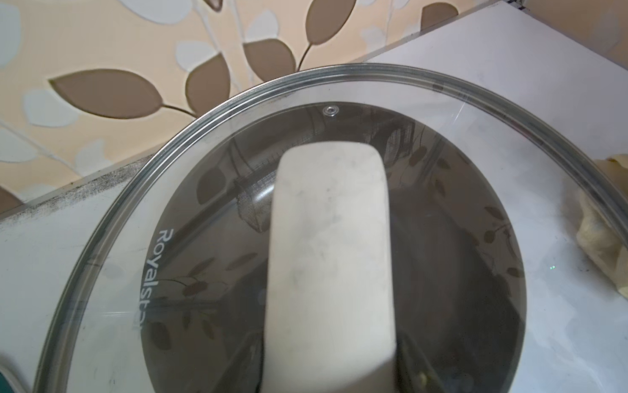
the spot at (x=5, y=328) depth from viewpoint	33 cm.
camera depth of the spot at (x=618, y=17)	46 cm.
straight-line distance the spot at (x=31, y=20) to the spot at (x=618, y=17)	85 cm.
